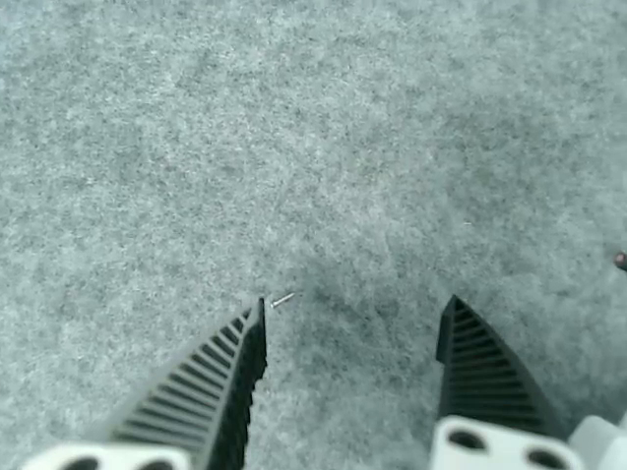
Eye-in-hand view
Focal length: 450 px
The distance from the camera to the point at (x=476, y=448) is 7.7 cm.
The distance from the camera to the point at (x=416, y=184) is 14.0 cm.
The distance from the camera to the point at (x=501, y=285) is 13.9 cm.
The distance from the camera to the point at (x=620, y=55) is 14.4 cm.
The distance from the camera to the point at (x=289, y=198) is 13.7 cm.
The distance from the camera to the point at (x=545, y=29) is 14.5 cm.
